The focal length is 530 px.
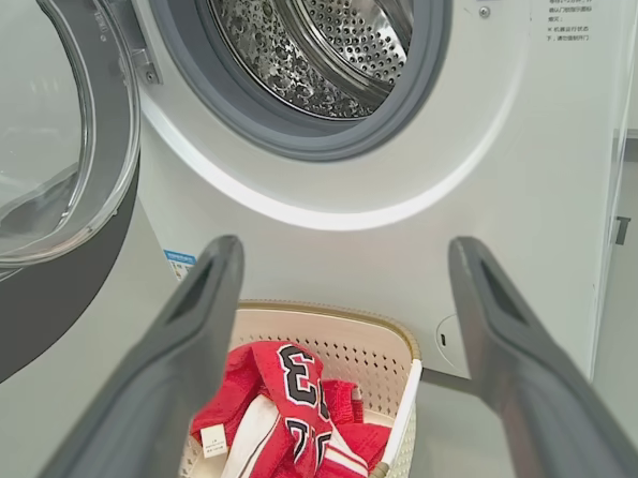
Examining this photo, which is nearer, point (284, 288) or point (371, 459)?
point (371, 459)

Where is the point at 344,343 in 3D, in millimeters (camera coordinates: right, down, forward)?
(29, 126, 626)

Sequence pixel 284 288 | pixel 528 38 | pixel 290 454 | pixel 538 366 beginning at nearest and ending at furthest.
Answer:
pixel 538 366 < pixel 528 38 < pixel 290 454 < pixel 284 288

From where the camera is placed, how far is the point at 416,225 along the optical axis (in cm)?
54.7

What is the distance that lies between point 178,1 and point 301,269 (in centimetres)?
33.6

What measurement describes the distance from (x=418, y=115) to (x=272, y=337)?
1.047 feet

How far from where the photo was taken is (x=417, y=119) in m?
0.507

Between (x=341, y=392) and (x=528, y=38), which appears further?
(x=341, y=392)

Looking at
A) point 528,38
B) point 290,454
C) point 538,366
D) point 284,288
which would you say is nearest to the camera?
point 538,366

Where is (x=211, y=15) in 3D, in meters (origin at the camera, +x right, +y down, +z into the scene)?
(-0.117, -0.241, 0.567)

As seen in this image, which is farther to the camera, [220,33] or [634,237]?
[634,237]

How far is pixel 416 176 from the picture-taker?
53.7 centimetres

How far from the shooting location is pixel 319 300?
68.5cm

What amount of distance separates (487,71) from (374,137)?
13.1 cm

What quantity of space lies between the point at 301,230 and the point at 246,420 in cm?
22.6

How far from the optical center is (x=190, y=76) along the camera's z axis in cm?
58.1

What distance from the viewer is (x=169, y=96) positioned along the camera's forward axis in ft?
2.050

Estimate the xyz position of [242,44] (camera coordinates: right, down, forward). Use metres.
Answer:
(-0.086, -0.217, 0.586)

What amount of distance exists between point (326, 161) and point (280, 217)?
9.6 centimetres

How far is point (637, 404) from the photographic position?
1.986 feet

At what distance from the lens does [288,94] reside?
60.0cm

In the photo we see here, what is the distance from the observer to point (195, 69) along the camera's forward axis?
572 mm

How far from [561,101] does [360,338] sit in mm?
334
